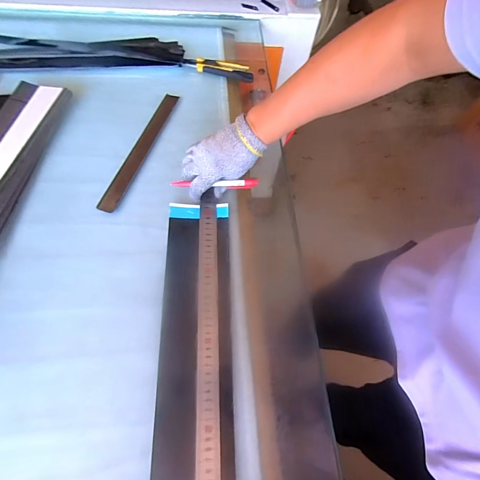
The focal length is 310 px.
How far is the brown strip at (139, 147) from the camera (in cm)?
56.5
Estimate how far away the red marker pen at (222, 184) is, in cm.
48.6
